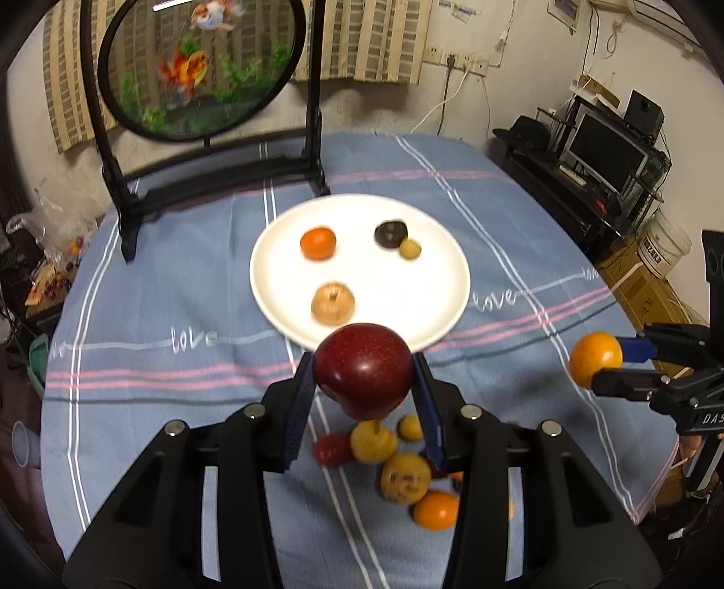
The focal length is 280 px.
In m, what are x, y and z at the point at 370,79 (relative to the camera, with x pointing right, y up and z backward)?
(0.030, 0.676, -0.720)

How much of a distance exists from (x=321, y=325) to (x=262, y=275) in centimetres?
8.8

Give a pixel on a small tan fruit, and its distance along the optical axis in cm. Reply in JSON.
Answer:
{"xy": [411, 249], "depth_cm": 34.1}

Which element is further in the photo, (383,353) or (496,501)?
(383,353)

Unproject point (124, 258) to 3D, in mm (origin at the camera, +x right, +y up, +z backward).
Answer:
(-367, 43, -312)

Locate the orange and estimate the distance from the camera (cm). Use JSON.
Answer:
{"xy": [594, 364], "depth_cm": 11.1}

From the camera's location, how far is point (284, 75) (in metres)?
0.299

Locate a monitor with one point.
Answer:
(607, 150)

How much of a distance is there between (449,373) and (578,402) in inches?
7.31

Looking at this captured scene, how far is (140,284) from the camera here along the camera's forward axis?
0.949 feet

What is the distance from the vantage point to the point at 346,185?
45.1 centimetres

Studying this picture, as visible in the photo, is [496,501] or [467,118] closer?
[496,501]

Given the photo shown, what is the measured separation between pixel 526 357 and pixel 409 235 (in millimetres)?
222

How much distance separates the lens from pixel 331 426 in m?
0.225

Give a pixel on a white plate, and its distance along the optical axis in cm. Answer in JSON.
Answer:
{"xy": [407, 298], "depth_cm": 31.7}

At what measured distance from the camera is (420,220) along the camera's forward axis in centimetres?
37.6

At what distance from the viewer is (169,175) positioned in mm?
450

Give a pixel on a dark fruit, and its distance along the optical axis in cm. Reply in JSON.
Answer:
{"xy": [390, 233], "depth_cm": 35.3}

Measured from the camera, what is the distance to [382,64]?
69.2 cm

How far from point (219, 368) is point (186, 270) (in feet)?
0.509

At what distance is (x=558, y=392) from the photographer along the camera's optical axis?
25.0 cm

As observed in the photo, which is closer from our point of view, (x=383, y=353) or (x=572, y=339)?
(x=383, y=353)

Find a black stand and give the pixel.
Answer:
[198, 68]
